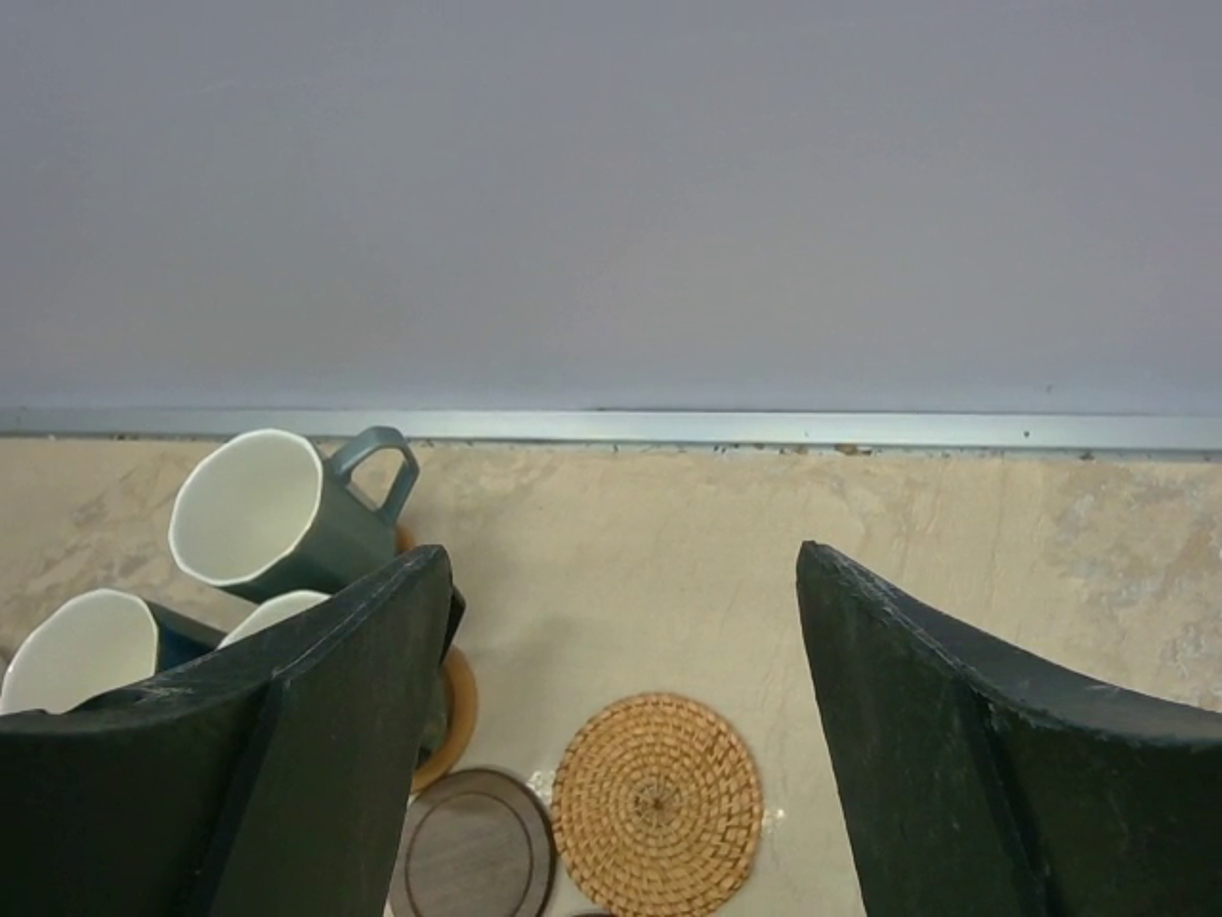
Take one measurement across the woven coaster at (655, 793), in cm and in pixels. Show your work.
True size: about 10.6 cm
Edge pixels: (552, 805), (760, 805)
Apparent size = 760 - 552 = 208 px
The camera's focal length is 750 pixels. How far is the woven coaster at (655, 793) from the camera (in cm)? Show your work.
Distance from the camera = focal length * true size / apparent size = 750 * 10.6 / 208 = 38.2 cm
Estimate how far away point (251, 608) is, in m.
0.475
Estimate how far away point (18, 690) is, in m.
0.349
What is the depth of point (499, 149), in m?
0.320
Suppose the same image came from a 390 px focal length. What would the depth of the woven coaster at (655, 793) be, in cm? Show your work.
Distance from the camera = focal length * true size / apparent size = 390 * 10.6 / 208 = 19.9 cm
